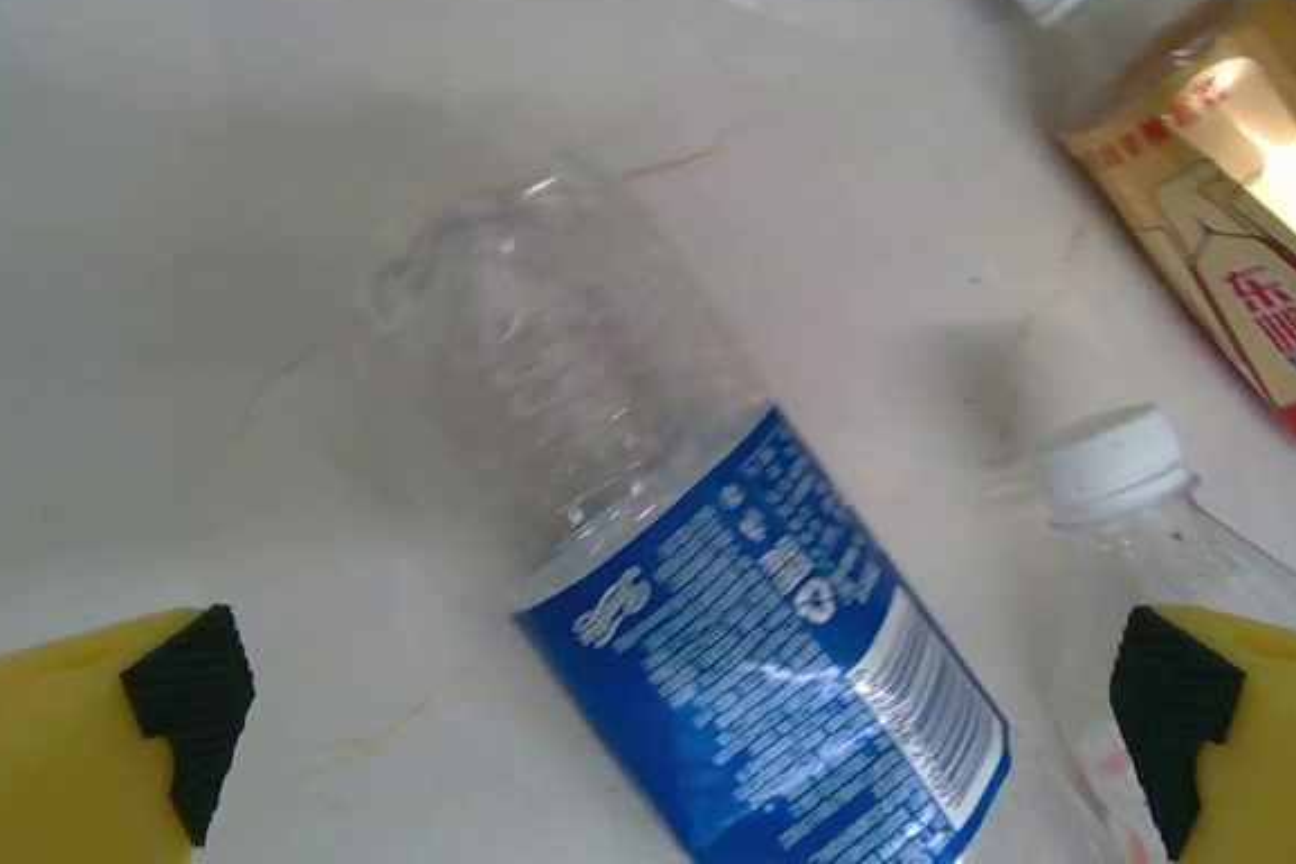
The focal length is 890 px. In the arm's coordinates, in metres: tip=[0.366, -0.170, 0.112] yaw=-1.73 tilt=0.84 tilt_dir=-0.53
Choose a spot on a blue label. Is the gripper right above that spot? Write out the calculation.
Blue label: pixel (751, 651)
Spot straight below the gripper: (547, 641)
Offset right in the image ≈ 0.031 m
Offset up in the image ≈ -0.001 m
Image right, in the arm's axes = (cos(yaw), sin(yaw)) = (cos(-1.73), sin(-1.73)) = (-0.159, -0.987)
Image up, in the arm's axes = (-sin(yaw), cos(yaw)) = (0.987, -0.159)
Move = offset right * image right + offset up * image up = 0.031 * (-0.159, -0.987) + (-0.001) * (0.987, -0.159) = (-0.006, -0.030) m
Target = tip + move = (0.366, -0.170) + (-0.006, -0.030) = (0.360, -0.200) m
Distance to move = sqrt((-0.006)^2 + (-0.030)^2) = 0.031 m
Lined up (within 0.02 m)? 0.031 >= 0.02, so no
